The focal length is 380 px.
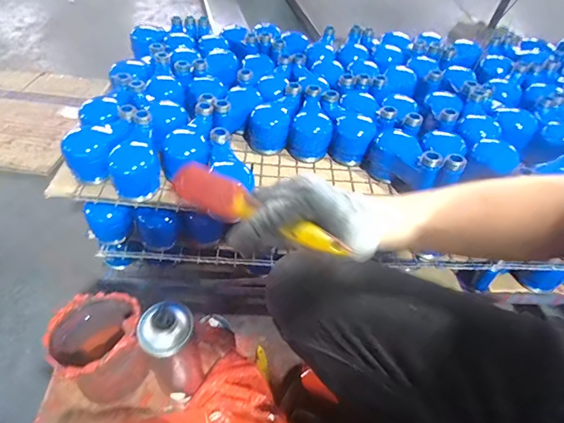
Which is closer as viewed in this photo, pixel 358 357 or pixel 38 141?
pixel 358 357

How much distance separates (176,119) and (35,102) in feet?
3.606

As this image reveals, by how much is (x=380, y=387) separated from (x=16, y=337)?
2.682 ft

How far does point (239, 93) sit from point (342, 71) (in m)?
0.264

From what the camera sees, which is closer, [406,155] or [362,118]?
[406,155]

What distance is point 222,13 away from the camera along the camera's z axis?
6.909ft

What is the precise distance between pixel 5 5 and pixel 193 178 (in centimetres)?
265.2

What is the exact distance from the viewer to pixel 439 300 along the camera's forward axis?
1.560 feet

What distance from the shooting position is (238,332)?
2.806 feet

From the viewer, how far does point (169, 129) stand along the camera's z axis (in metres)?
0.713

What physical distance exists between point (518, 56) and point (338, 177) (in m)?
0.664

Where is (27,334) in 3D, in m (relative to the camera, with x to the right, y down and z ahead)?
(-0.587, 0.284, 0.842)

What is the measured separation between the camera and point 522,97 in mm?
906

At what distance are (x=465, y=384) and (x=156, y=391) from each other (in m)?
0.401

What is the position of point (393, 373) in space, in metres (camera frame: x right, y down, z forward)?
(0.124, 0.181, 0.438)

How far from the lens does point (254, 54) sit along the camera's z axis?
967 mm

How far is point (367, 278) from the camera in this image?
461 mm

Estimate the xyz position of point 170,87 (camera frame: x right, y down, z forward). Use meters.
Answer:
(-0.250, -0.278, 0.839)

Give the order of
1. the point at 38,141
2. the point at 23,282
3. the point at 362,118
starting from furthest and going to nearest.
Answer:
the point at 38,141 → the point at 23,282 → the point at 362,118

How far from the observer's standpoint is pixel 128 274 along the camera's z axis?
81.3cm

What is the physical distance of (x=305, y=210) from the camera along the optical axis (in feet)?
1.098

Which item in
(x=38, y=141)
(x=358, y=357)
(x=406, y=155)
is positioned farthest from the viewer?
(x=38, y=141)
